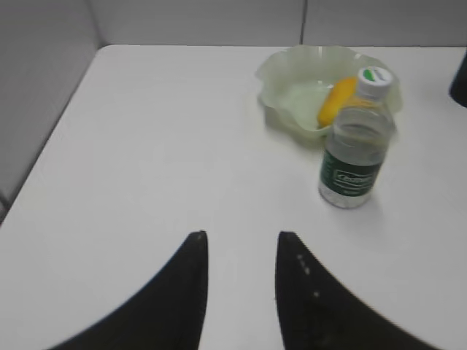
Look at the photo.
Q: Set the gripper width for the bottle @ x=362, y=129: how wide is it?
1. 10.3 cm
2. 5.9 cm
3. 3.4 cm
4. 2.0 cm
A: 2
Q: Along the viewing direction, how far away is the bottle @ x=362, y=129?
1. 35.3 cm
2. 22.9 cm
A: 1
